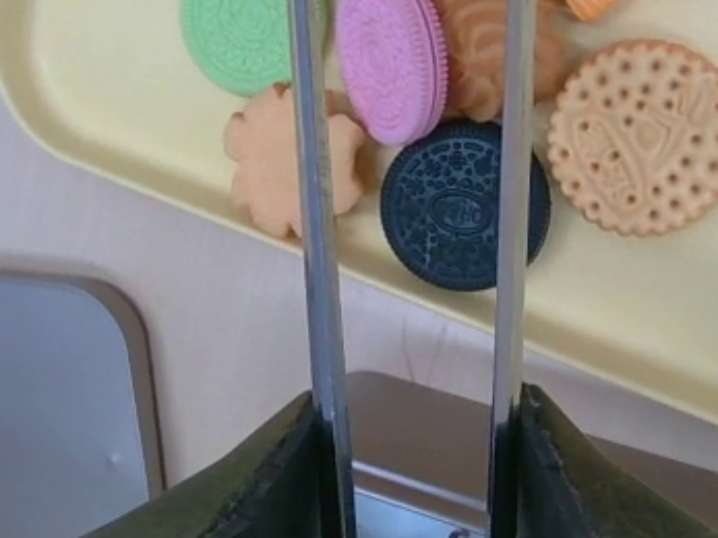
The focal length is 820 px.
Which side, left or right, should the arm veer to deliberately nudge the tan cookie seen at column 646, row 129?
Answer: right
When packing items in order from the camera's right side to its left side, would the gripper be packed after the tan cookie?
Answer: yes
